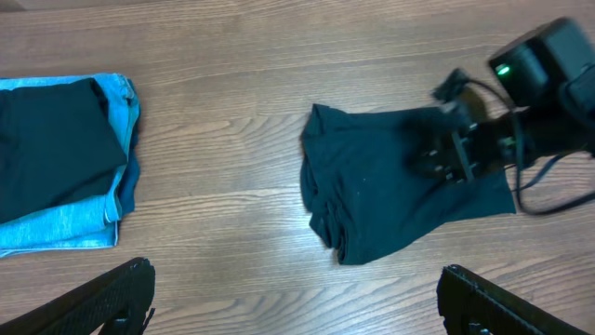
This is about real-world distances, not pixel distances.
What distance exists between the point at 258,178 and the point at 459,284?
1.394 ft

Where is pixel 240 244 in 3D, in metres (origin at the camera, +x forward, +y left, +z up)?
(0.470, 0.091, -0.118)

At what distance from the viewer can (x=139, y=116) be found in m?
0.51

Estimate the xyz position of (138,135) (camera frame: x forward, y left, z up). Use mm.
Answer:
(504, 269, 55)

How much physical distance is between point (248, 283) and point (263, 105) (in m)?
0.29

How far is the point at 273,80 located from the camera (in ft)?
1.75

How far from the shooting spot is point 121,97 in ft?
1.39

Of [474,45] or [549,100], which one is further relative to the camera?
[474,45]

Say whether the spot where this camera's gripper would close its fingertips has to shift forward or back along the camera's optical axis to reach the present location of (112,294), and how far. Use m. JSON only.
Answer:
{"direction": "back", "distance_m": 0.020}

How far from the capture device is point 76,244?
1.402 feet

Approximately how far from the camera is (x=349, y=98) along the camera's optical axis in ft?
1.74

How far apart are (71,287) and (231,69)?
426 millimetres

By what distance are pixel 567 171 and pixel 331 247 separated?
0.43 metres

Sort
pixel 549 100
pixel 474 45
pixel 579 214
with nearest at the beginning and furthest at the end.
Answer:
pixel 549 100, pixel 579 214, pixel 474 45

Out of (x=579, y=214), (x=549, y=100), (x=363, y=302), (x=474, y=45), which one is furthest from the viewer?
(x=474, y=45)

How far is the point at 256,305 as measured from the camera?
0.45 meters

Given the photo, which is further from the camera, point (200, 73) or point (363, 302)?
point (200, 73)

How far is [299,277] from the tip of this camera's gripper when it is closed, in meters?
0.39

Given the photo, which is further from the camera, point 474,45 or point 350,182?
point 474,45

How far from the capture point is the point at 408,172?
1.613ft

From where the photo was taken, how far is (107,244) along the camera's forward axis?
44.0cm

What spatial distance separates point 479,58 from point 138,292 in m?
0.65

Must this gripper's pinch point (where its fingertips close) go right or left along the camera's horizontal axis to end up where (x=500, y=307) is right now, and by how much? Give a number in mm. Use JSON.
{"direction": "right", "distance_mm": 47}

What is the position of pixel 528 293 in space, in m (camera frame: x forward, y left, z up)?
(0.467, -0.359, -0.196)

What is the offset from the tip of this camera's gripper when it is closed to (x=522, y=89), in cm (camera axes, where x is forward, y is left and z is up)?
(19.5, -21.9, 11.0)

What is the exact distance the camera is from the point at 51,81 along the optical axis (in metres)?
0.42

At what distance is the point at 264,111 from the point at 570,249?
0.55 m
